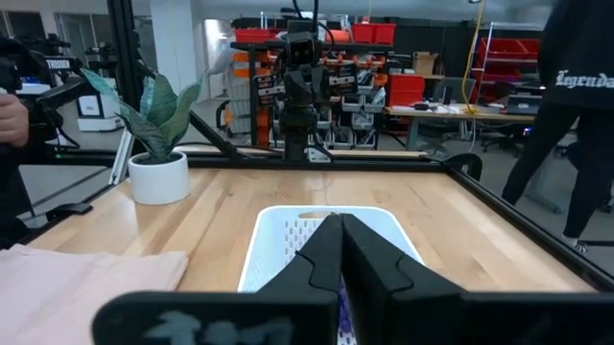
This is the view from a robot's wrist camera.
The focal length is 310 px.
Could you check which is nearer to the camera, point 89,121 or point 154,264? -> point 154,264
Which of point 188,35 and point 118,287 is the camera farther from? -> point 188,35
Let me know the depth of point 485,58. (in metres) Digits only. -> 3.59
